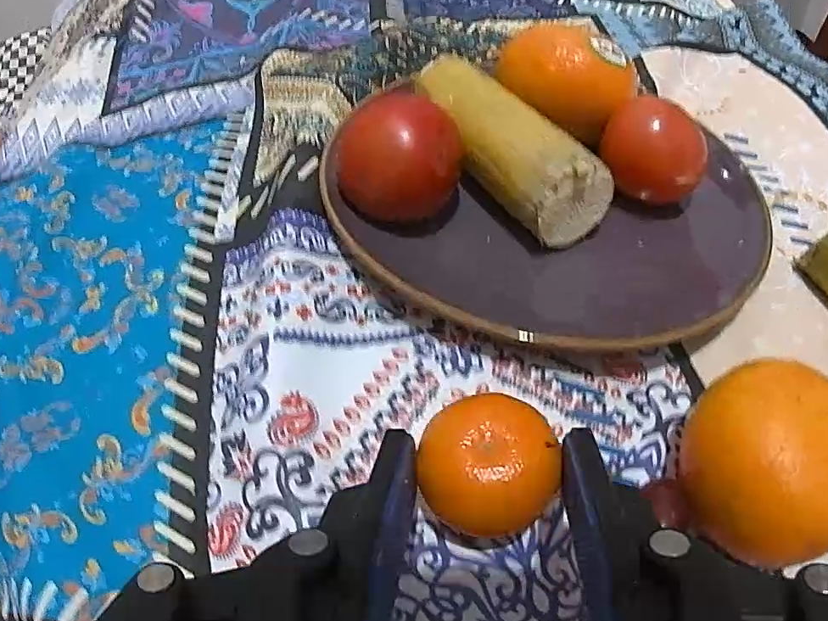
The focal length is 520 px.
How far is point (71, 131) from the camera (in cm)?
24.2
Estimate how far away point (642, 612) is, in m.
0.07
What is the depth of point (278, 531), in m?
0.12
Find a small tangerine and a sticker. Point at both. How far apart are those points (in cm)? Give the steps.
Small tangerine: at (489, 466), depth ≈ 10.9 cm
Sticker: at (608, 51), depth ≈ 21.0 cm
Difference across the image ≈ 16.0 cm
Depth difference = 21.0 − 10.9 = 10.1 cm
Straight-line distance = √(difference across the image² + depth difference²) = √(16.0² + 10.1²) = 18.9 cm
